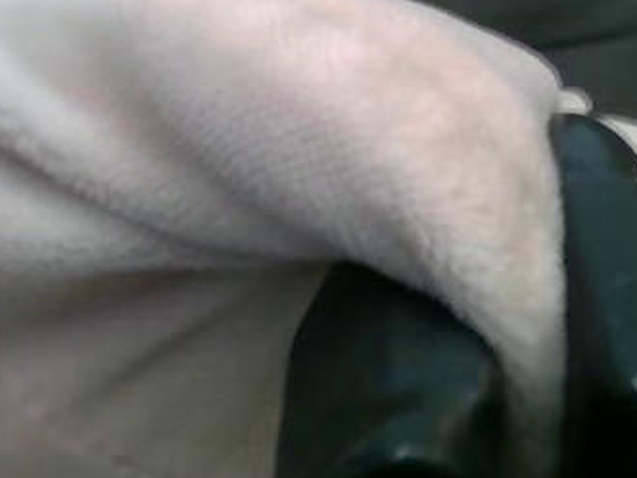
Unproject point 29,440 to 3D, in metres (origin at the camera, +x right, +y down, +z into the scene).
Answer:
(-0.032, 0.022, 0.090)

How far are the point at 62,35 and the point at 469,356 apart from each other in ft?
0.16

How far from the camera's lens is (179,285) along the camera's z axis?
75 mm

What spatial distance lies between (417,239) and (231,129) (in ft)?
0.06

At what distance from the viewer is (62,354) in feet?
0.28

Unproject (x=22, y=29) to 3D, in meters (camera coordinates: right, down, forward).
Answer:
(-0.030, -0.021, 0.078)

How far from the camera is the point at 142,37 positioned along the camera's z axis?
67 millimetres

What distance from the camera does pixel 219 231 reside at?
0.216 feet

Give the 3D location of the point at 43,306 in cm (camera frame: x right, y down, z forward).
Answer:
(-2.7, 0.6, 7.9)

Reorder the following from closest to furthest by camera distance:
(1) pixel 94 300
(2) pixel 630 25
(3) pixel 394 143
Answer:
1. (3) pixel 394 143
2. (1) pixel 94 300
3. (2) pixel 630 25

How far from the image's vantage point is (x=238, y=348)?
0.08 m

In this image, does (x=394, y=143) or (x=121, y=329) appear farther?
(x=121, y=329)

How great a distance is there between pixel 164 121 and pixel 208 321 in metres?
0.02

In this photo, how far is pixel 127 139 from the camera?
68mm

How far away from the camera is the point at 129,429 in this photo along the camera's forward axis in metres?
0.09

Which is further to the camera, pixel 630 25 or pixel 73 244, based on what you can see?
pixel 630 25

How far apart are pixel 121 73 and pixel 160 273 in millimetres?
19

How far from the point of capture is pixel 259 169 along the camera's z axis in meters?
0.06

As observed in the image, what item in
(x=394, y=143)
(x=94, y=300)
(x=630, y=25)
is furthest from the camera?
(x=630, y=25)

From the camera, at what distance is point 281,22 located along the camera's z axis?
63 millimetres
